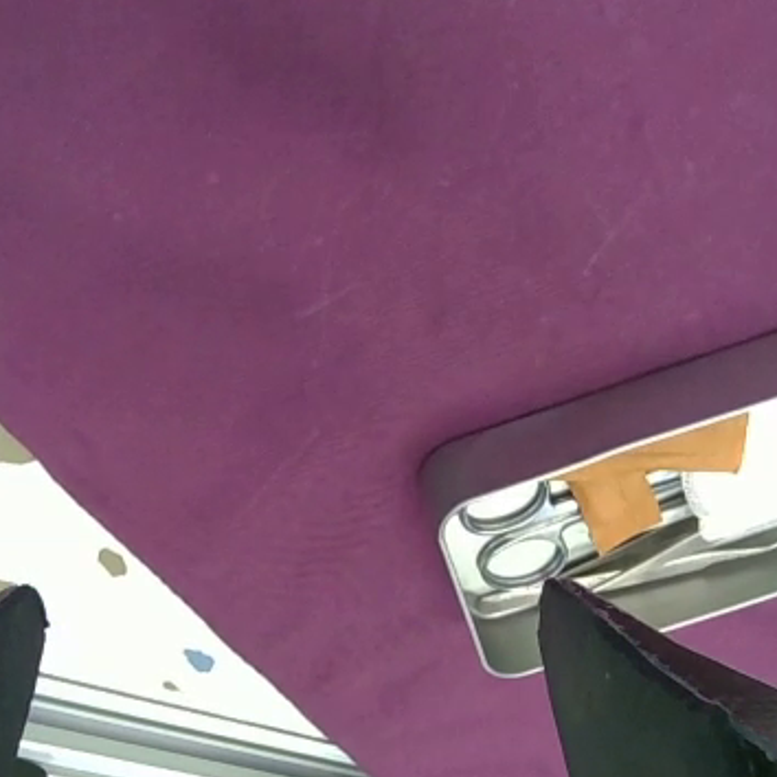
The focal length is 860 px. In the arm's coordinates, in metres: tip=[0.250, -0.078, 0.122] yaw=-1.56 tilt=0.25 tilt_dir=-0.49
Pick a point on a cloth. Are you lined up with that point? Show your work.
Cloth: at (260, 209)
Where the gripper would land: (256, 313)
Offset right in the picture ≈ 0.002 m
Offset up in the picture ≈ 0.029 m
Picture right, in the arm's axes = (cos(yaw), sin(yaw)) = (cos(-1.56), sin(-1.56)) = (0.011, -1.000)
Picture up, in the arm's axes = (-sin(yaw), cos(yaw)) = (1.000, 0.011)
Move = offset right × picture right + offset up × picture up = 0.002 × (0.011, -1.000) + 0.029 × (1.000, 0.011) = (0.029, -0.002) m
New position = tip + move = (0.250, -0.078) + (0.029, -0.002) = (0.279, -0.080) m
Length of the move = √(0.029² + (-0.002)²) = 0.029 m
Lined up (within 0.02 m)? 0.029 ≥ 0.02, so no
